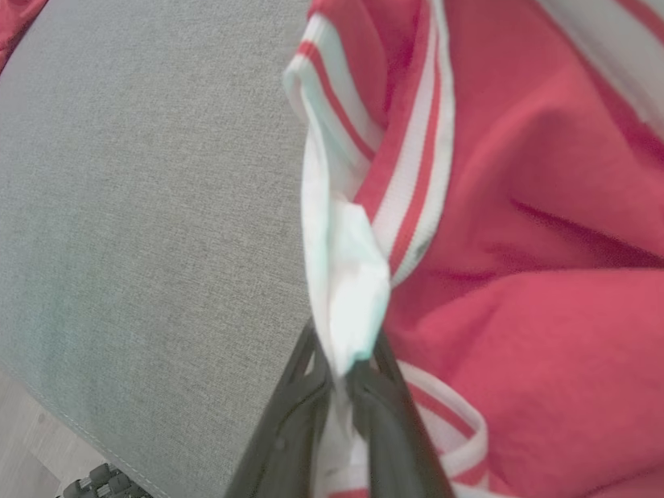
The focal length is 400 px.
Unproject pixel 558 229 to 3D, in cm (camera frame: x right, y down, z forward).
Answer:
(6.8, -0.6, 12.0)

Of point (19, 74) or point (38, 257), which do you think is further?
point (19, 74)

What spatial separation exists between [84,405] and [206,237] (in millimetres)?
143

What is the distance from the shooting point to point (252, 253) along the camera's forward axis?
0.198m

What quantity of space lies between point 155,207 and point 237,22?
4.96 inches

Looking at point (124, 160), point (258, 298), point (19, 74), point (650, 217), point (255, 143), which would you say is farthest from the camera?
point (19, 74)

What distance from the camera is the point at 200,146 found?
0.781 feet

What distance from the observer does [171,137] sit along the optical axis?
0.829 ft

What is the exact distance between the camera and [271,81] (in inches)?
8.97

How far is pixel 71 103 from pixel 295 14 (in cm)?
21.2

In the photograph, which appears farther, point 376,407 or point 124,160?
point 124,160

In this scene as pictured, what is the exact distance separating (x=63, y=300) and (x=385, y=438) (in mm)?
282

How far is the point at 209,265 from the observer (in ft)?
0.688

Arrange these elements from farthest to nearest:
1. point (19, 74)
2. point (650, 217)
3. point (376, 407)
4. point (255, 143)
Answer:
point (19, 74) → point (255, 143) → point (650, 217) → point (376, 407)

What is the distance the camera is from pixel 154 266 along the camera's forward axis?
9.06 inches

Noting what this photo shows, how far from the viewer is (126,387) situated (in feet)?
0.743

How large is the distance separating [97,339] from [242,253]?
12.4cm

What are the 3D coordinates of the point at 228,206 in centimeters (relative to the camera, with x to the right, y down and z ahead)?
(-5.4, -2.2, 21.4)

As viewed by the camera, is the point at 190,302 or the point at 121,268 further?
the point at 121,268

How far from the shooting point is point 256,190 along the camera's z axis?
208 millimetres

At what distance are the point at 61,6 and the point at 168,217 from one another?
36.9 centimetres

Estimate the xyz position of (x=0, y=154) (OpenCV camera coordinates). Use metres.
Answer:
(-0.307, -0.088, 0.373)

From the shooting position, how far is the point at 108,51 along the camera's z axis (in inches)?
13.07
